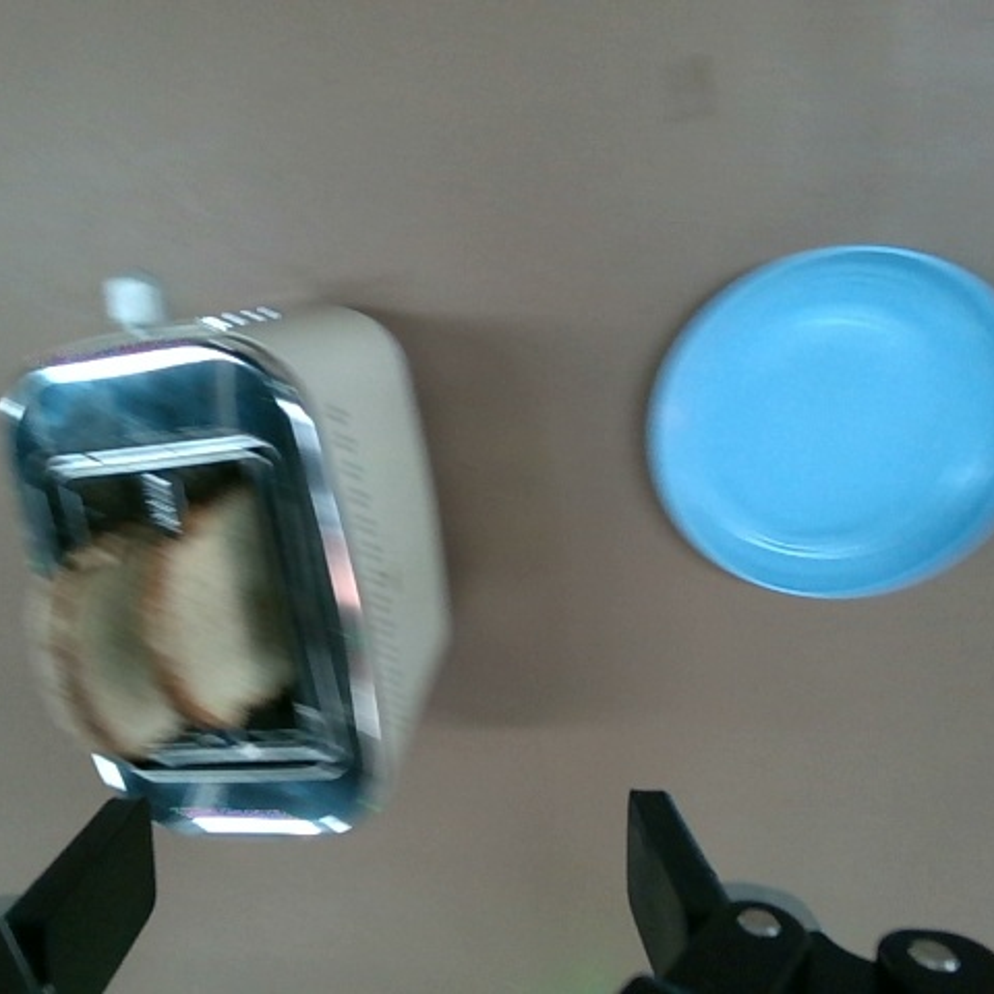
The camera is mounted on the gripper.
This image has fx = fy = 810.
**How far laterally do the gripper fingers have to travel to be aligned with the blue plate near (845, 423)?**
237 mm right.

**In the end effector's frame, what displacement reaches the bread slice near (212, 599)?**
Looks like 89 mm left, 7 mm up and 178 mm forward.

**Please estimate how far the blue plate lies ahead of the gripper tips along its pointing axis.**
298 mm more.

**Which way in the onboard image, up or down, gets the tool pointing at the blue plate?**
Move the hand up.

